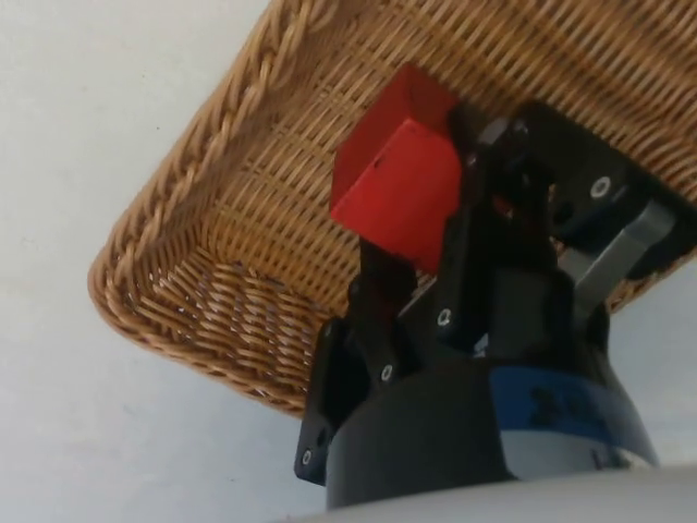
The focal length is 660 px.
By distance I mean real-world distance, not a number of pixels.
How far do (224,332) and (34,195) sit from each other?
0.378ft

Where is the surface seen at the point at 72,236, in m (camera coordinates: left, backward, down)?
(0.143, -0.344, -0.019)

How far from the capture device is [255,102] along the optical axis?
0.753ft

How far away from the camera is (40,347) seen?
0.399 m

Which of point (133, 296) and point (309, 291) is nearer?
point (133, 296)

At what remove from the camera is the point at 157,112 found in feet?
0.977

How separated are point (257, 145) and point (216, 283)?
76mm

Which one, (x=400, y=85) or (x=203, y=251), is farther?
(x=203, y=251)

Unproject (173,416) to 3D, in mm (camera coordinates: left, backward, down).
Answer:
(118, -444, 96)

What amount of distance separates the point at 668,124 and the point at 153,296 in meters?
0.241

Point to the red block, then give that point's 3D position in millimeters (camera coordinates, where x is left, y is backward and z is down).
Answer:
(394,185), at (-16, -236, -31)

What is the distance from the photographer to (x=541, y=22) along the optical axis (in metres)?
0.261

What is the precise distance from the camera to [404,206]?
0.793 ft

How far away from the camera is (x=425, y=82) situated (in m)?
0.259

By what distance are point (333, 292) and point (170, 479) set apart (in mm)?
237

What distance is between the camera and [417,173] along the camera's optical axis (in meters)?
0.233

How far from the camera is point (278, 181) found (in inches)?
12.06

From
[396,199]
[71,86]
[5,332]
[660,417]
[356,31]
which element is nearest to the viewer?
[396,199]
